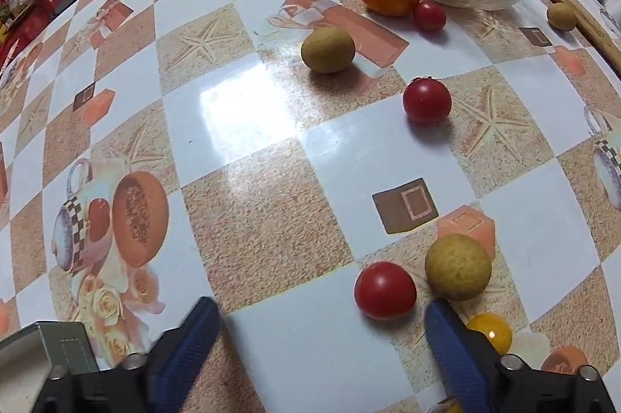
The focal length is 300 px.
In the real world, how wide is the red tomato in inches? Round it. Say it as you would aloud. One inch
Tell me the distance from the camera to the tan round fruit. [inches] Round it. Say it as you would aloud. Four inches
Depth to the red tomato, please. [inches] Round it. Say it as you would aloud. Four inches
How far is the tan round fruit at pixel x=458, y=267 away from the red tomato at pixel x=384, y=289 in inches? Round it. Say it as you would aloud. One inch
